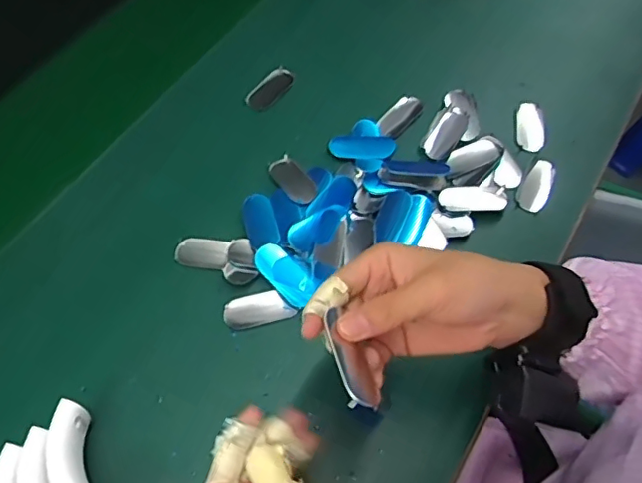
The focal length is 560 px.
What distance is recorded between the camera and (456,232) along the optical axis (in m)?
0.468

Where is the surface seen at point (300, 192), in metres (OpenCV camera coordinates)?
(-0.017, -0.042, 0.478)

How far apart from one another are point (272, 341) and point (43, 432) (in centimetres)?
16.3

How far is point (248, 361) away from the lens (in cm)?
42.2

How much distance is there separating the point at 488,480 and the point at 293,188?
287mm

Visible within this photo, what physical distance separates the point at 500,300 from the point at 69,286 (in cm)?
31.0

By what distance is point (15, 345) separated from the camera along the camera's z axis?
395 millimetres

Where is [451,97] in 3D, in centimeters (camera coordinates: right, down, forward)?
(12.3, -13.7, 53.6)

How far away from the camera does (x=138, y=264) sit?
17.55 inches

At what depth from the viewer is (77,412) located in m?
0.369

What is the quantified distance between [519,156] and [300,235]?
0.220 m

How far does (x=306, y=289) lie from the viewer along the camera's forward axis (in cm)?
44.0

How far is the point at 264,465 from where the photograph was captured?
29.3 centimetres

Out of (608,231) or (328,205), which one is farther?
(608,231)

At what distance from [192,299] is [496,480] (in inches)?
11.06

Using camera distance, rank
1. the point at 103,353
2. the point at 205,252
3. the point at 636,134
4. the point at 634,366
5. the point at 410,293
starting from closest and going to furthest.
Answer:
the point at 410,293 < the point at 634,366 < the point at 103,353 < the point at 205,252 < the point at 636,134

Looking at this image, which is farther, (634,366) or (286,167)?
(286,167)

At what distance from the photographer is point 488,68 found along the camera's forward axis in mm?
576

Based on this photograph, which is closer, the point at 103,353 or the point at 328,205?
the point at 103,353

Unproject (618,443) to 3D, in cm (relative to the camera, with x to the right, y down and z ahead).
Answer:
(16.3, 11.1, 30.9)

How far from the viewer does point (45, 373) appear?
38.7 cm

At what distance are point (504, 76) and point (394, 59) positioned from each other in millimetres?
116

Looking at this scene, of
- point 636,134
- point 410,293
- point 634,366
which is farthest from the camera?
point 636,134
